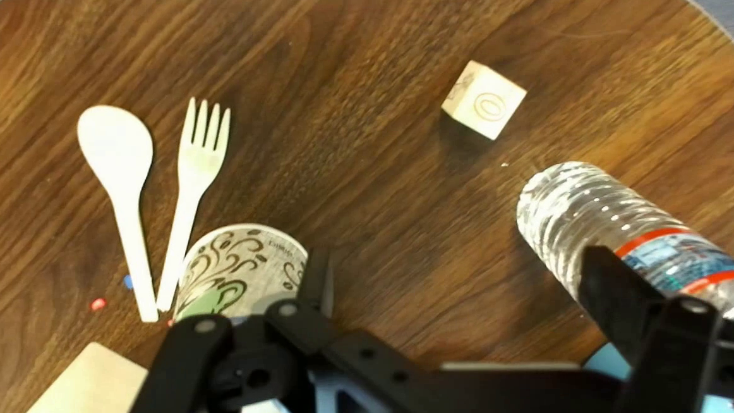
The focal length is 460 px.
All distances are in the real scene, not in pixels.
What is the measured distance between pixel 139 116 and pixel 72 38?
48mm

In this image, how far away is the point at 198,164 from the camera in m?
0.272

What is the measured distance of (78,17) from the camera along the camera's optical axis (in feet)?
0.770

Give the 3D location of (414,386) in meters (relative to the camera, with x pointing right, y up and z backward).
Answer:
(0.009, -0.033, -0.084)

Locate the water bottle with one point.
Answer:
(570, 208)

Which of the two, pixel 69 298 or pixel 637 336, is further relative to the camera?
pixel 69 298

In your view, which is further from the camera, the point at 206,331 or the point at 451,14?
the point at 451,14

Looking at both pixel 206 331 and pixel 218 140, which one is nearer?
pixel 206 331

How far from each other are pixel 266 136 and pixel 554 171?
0.576 ft

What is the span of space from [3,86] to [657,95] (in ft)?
1.217

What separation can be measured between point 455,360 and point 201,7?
0.302m

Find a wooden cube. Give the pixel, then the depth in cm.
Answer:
(484, 100), 24.3 cm

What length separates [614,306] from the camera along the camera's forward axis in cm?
13.8

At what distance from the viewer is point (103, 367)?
314mm

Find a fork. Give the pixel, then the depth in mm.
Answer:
[200,157], 270 mm

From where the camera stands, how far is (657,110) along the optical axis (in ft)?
0.941

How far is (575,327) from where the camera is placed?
367 mm

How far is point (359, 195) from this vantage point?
11.54 inches

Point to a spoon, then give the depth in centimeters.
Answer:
(116,145), 25.9 centimeters

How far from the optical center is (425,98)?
0.885 feet

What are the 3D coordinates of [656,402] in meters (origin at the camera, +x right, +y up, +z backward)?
(0.049, -0.033, -0.077)
